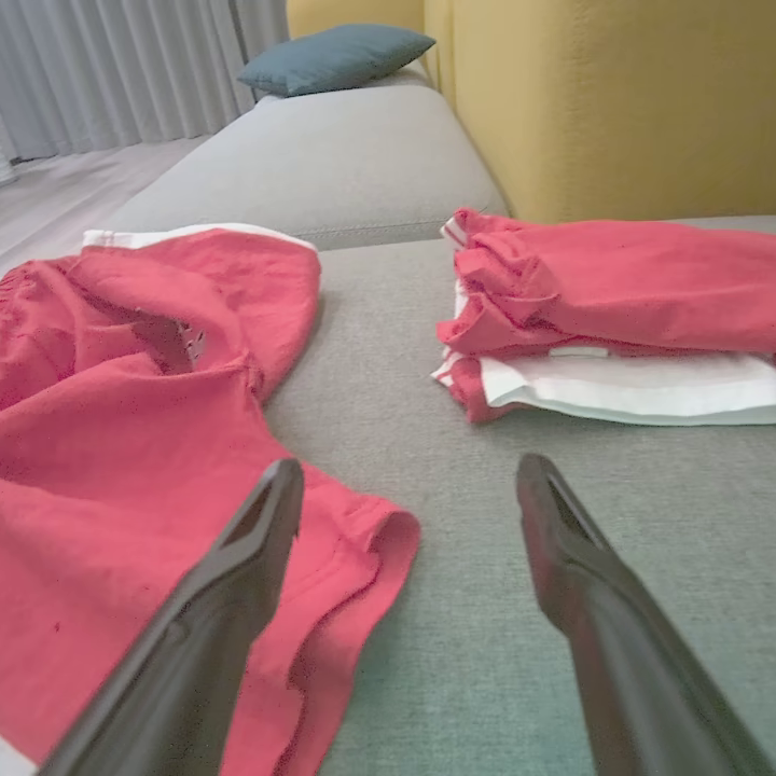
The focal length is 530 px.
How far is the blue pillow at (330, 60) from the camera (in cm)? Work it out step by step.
Real size ≈ 54.0 cm
Opposite edges: (248, 85), (421, 34)
Apparent size = √((421 - 248)² + (85 - 34)²) = 180 px
Depth = focal length · real size / apparent size = 530 · 54.0 / 180 = 159.0 cm
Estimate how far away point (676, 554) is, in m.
0.180
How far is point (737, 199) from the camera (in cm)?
53.0
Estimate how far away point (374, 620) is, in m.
0.159
